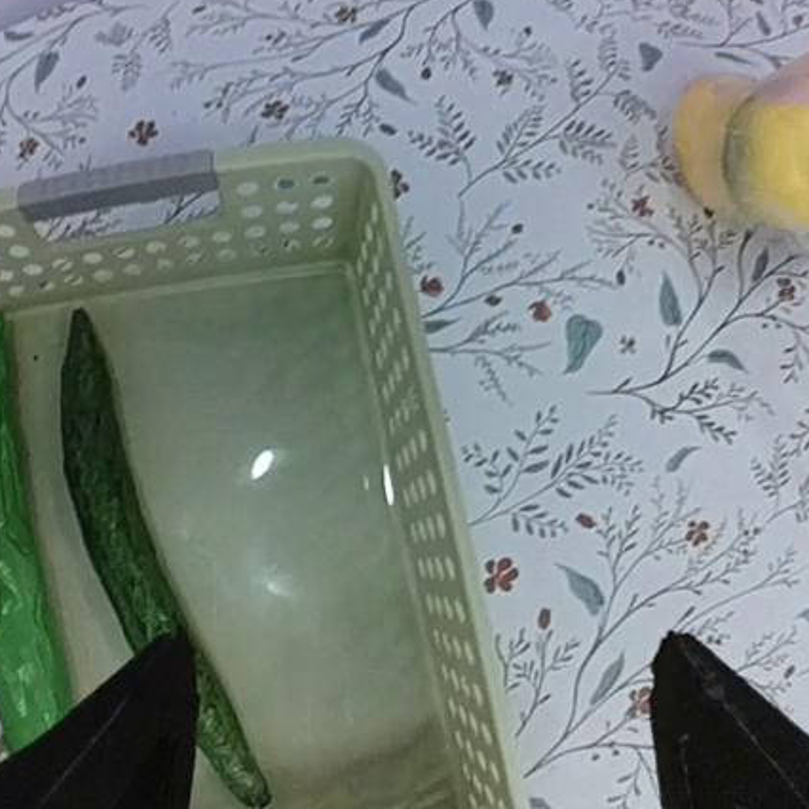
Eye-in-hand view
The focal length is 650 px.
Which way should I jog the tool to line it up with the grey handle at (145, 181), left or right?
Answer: Confirmed: left.
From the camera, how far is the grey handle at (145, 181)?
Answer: Looks like 8.7 inches.
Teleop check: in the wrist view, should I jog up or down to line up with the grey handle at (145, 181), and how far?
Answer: Jog 1.9 inches up.
